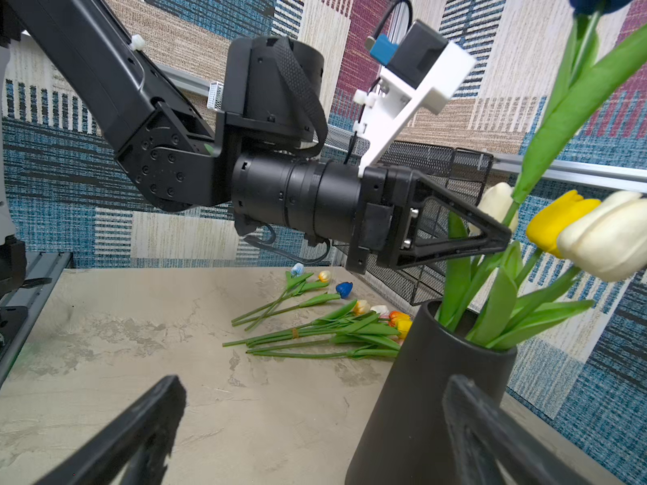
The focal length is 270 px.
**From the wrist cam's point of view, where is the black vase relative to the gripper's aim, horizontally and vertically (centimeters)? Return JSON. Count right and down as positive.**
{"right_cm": 7.2, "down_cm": 14.9}

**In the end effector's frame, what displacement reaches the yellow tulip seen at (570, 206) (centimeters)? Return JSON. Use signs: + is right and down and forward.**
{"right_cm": 18.0, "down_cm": -2.2, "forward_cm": 11.5}

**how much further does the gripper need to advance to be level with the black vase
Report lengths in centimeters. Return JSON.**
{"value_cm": 6.1}

